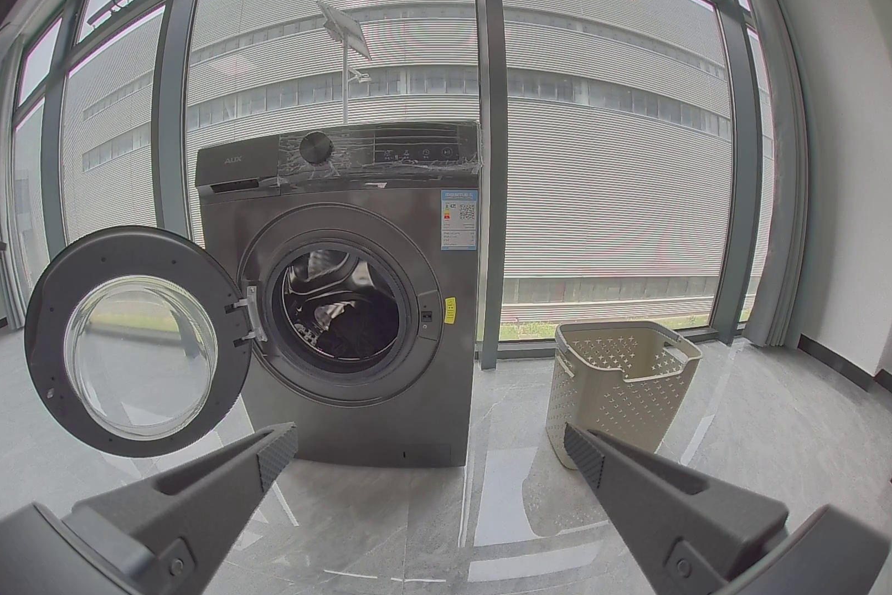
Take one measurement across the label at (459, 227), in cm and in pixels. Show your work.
Physical size ≈ 10.8 cm
Edges: (459, 189), (459, 249)
Size in the image = 249 - 189 = 60 px
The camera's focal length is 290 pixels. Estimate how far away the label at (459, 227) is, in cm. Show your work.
Depth = focal length · physical size / size in the image = 290 · 10.8 / 60 = 52.2 cm
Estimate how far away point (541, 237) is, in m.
1.14
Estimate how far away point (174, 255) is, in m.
0.41
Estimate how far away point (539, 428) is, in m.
0.82
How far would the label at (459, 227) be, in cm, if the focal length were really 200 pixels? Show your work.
Depth = focal length · physical size / size in the image = 200 · 10.8 / 60 = 36.0 cm
